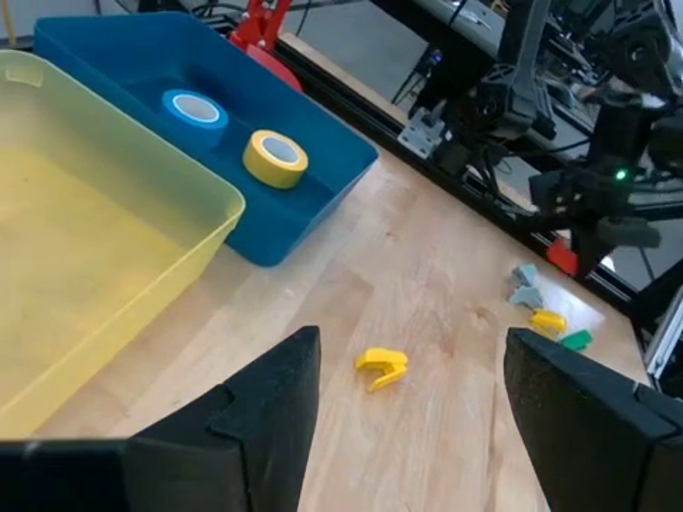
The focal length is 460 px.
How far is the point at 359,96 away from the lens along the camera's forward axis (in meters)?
0.711

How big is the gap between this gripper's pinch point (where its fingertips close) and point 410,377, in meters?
0.279

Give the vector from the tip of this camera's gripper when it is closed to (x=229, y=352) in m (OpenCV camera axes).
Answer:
(-0.091, 0.044, 0.204)

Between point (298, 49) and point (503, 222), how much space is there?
1.382 ft

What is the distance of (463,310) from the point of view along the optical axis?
0.472 meters

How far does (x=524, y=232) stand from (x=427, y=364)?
1.134 feet

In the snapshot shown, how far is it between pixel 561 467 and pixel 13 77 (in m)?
0.389

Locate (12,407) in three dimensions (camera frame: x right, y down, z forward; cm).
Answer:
(-12.3, 5.7, 17.8)

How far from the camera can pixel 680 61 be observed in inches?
17.57

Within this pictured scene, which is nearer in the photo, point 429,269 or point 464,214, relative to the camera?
point 429,269

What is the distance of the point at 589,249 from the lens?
53.0cm

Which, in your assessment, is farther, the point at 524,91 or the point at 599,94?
the point at 524,91

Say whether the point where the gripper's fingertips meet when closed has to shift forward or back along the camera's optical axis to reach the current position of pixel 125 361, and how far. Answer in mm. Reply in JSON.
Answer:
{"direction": "forward", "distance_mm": 167}

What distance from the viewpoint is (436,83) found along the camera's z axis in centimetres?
85.7

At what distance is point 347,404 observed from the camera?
327 mm

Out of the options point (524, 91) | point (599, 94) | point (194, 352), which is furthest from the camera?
point (524, 91)

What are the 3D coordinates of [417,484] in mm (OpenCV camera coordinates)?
(52, 155, 308)

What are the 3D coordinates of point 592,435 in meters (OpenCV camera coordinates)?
(0.039, 0.028, 0.069)

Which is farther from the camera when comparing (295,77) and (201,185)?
(295,77)

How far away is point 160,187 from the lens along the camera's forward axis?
0.343m

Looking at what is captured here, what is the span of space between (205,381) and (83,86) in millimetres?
217

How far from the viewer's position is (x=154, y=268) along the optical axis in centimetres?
33.1

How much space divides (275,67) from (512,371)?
1.889ft

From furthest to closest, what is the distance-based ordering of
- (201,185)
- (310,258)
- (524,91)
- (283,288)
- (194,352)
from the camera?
1. (524,91)
2. (310,258)
3. (283,288)
4. (201,185)
5. (194,352)

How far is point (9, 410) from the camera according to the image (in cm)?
17.7

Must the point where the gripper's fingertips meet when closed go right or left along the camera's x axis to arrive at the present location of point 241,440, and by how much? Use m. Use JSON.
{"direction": "left", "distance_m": 0.029}

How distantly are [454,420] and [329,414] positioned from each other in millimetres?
113
